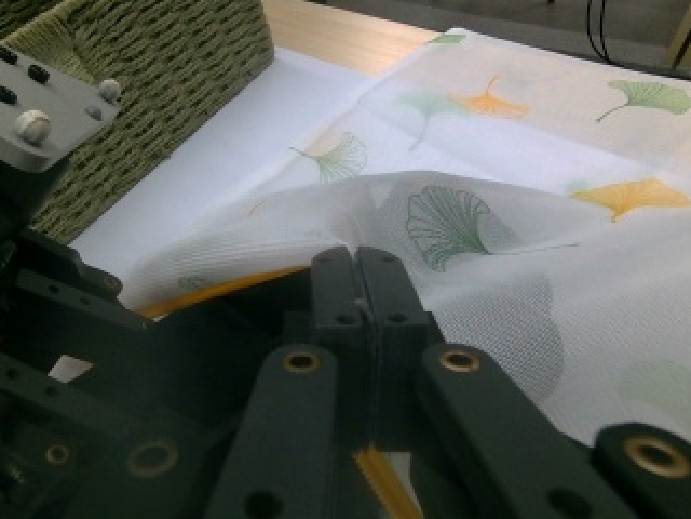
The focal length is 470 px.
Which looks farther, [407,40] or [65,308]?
[407,40]

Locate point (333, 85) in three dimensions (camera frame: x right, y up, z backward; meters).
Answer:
(-0.010, 0.141, -0.381)

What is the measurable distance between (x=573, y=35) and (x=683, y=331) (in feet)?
4.715

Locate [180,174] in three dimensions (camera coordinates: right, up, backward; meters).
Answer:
(-0.124, 0.064, -0.344)

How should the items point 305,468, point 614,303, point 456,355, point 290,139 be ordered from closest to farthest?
1. point 305,468
2. point 456,355
3. point 614,303
4. point 290,139

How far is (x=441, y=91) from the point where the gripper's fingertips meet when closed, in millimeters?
289

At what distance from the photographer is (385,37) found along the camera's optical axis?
416 millimetres

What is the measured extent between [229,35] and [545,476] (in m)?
0.381

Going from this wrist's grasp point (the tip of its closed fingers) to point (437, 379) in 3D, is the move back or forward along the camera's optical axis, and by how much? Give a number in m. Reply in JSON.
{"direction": "back", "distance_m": 0.044}

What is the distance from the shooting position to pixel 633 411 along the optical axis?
21.6 centimetres

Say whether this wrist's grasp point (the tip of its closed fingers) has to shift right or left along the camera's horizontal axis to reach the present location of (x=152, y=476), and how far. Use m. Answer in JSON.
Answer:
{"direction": "left", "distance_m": 0.023}

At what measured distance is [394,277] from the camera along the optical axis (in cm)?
9.7

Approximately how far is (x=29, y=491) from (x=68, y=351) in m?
0.047

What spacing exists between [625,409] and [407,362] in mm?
182

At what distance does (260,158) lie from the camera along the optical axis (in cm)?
34.2

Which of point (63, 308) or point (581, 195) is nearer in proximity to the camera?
point (63, 308)

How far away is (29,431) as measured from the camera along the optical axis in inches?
4.21

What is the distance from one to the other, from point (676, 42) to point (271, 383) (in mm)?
1533

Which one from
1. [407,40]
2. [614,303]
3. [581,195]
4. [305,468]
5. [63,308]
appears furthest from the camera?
[407,40]

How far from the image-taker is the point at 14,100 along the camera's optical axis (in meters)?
0.091

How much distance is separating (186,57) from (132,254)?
150 mm

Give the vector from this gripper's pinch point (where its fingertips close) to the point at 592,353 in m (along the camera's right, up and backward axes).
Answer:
(0.117, -0.039, -0.119)

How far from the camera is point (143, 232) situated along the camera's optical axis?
31.6cm

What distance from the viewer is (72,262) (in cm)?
15.6

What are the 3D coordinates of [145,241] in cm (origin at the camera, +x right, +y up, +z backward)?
(-13.6, 1.2, -31.1)

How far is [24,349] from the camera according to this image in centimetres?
14.4

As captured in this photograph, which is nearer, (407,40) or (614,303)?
(614,303)
